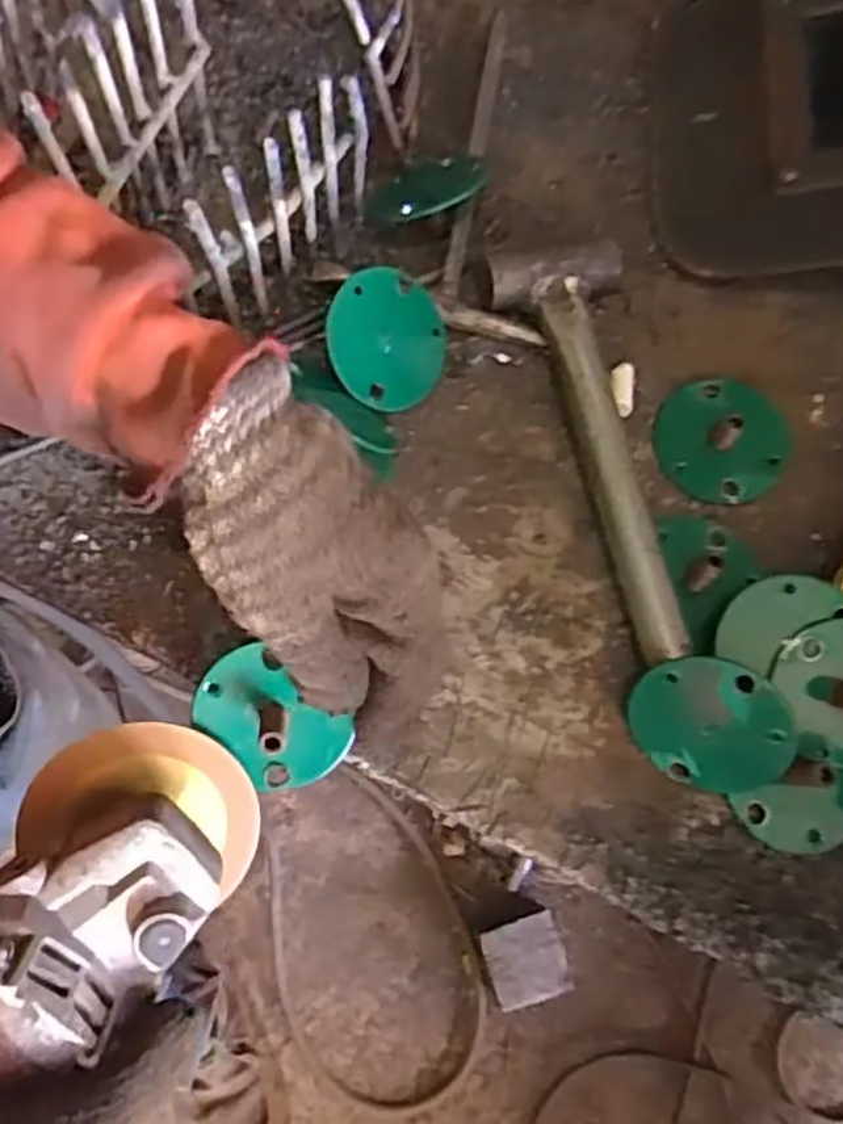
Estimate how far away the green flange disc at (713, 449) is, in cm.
44.0
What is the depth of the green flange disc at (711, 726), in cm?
37.0
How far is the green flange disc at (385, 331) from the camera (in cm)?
43.1
